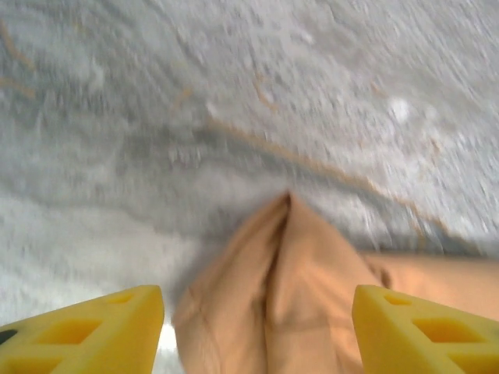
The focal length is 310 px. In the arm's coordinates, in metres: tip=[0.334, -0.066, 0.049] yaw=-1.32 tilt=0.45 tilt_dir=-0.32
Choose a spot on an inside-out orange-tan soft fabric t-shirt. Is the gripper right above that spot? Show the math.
Inside-out orange-tan soft fabric t-shirt: at (267, 309)
Where the gripper would land: (241, 274)
Offset right in the image ≈ 0.010 m
Offset up in the image ≈ -0.014 m
Image right, in the arm's axes = (cos(yaw), sin(yaw)) = (cos(-1.32), sin(-1.32)) = (0.248, -0.969)
Image up, in the arm's axes = (-sin(yaw), cos(yaw)) = (0.969, 0.248)
Move = offset right · image right + offset up · image up = 0.010 · (0.248, -0.969) + (-0.014) · (0.969, 0.248) = (-0.011, -0.013) m
Target = tip + move = (0.334, -0.066) + (-0.011, -0.013) = (0.323, -0.079) m
Distance to move = √((-0.011)² + (-0.013)²) = 0.017 m
Lined up (within 0.02 m)? 0.017 < 0.02, so yes
